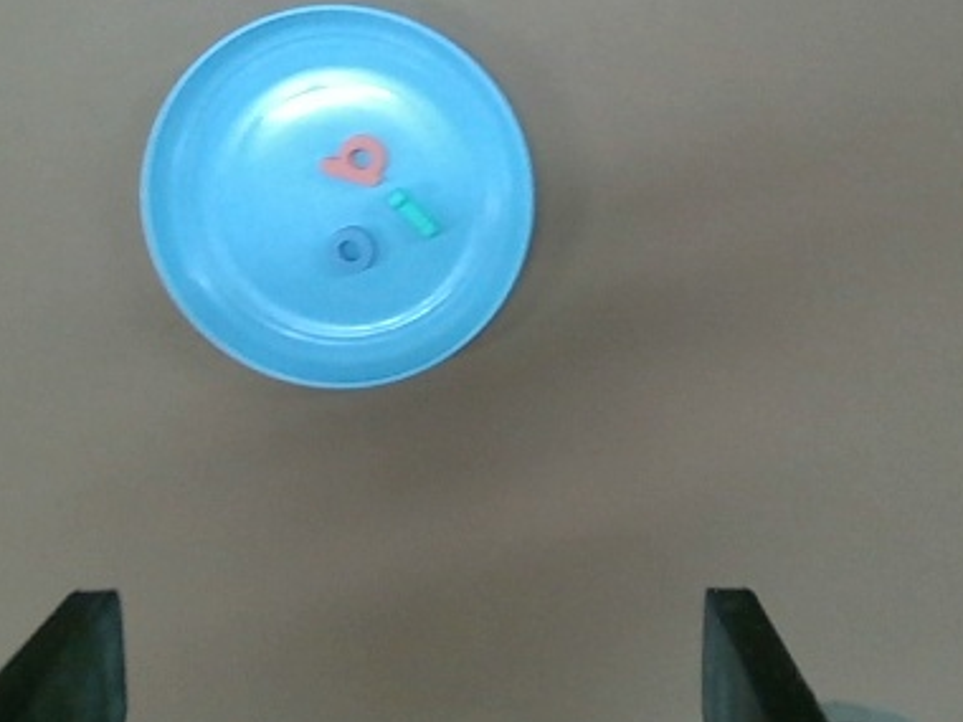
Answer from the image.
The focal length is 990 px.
left/right + up/down from the tool axis to the blue plate at (231, 285)
Options: 4.8 in right, 0.3 in up | 4.8 in left, 0.3 in up
4.8 in left, 0.3 in up
30 in forward along the gripper axis — would that still leave it short of the blue plate at (231, 285)?
Options: No | Yes
No
